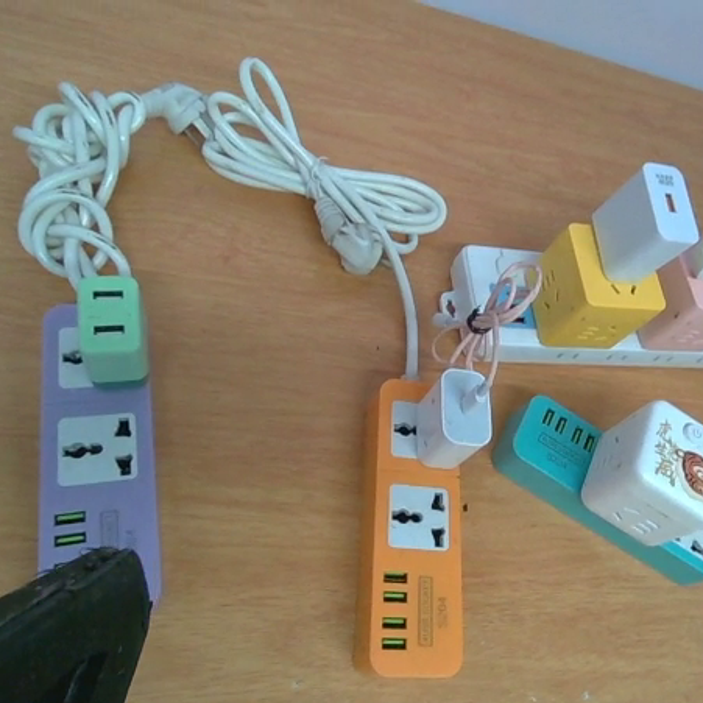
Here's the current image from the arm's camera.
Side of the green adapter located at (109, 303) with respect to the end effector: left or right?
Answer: Left.
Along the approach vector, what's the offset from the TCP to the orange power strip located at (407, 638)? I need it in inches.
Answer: Roughly 5.6 inches.
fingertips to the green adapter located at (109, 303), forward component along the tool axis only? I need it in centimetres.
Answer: Roughly 19.0 centimetres.
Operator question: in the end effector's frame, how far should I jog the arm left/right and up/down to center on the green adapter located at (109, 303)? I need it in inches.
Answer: 5.8 inches to the left / 0.9 inches down.
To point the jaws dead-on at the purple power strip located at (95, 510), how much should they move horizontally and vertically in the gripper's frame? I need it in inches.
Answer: 6.1 inches to the left / 4.3 inches down.
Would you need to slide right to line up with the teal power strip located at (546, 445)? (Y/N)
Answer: Y.
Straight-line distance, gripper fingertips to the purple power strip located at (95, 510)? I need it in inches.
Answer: Roughly 9.6 inches.
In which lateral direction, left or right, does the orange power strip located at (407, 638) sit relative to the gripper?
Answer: Left.
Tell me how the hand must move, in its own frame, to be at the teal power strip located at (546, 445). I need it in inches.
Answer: 2.7 inches to the right / 5.3 inches down / 9.7 inches forward.
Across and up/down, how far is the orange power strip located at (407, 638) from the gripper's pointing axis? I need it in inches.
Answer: 0.5 inches to the left / 7.0 inches down.
